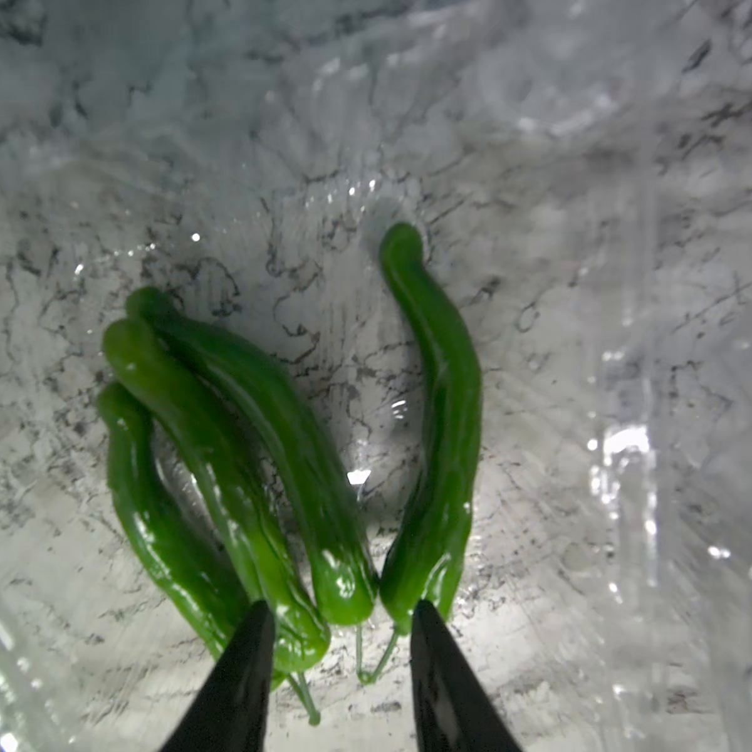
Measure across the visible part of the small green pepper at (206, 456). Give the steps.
Real span ≈ 9.3 cm
Edges: (131, 318), (319, 660)
Span in pixels = √((319 − 131)² + (660 − 318)²) = 390 px
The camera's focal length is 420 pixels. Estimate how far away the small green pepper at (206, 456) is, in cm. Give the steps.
Depth = focal length × real span ÷ span in pixels = 420 × 9.3 ÷ 390 = 10.0 cm
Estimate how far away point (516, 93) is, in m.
0.10
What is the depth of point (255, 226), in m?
0.10
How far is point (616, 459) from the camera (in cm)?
13.0
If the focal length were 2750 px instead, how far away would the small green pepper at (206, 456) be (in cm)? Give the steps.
Depth = focal length × real span ÷ span in pixels = 2750 × 9.3 ÷ 390 = 65.6 cm
